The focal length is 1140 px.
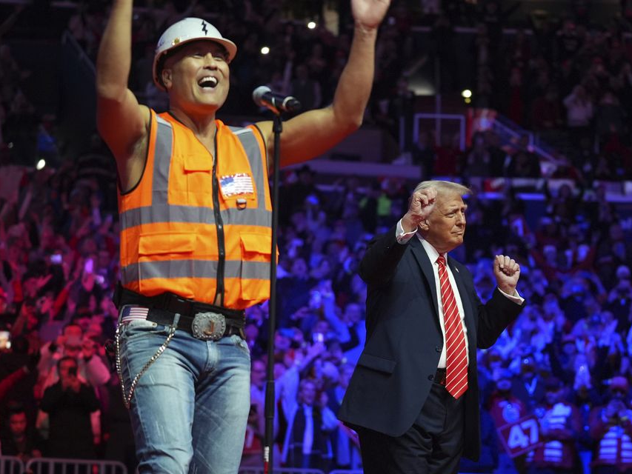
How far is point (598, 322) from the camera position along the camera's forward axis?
1307cm

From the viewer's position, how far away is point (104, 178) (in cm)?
1527

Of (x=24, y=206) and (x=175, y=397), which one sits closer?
(x=175, y=397)

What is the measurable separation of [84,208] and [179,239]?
10.3 meters

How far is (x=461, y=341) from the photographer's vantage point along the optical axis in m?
5.23

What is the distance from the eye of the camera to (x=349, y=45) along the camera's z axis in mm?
19647

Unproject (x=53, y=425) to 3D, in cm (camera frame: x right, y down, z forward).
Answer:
(-222, 160, 960)

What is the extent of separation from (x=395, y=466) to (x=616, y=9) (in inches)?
927

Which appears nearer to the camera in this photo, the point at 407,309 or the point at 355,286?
the point at 407,309

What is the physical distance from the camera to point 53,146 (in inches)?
664

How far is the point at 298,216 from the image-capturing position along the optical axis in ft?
48.4

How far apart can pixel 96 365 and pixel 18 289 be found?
7.10ft

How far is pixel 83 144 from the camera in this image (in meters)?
17.6

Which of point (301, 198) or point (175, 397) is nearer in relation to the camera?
point (175, 397)

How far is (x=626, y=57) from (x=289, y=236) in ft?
33.3

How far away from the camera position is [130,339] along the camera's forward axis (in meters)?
4.00

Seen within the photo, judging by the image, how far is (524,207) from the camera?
17.0 meters

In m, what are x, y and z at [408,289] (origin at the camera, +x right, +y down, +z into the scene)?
(0.43, 0.25, 5.27)

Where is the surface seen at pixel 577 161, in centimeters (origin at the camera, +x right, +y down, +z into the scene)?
(441, -127, 1921)

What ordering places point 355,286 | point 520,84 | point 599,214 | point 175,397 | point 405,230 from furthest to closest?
point 520,84
point 599,214
point 355,286
point 405,230
point 175,397

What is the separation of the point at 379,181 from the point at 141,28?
177 inches

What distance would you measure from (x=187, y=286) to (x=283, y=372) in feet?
23.6

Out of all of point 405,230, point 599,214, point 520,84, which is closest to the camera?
point 405,230
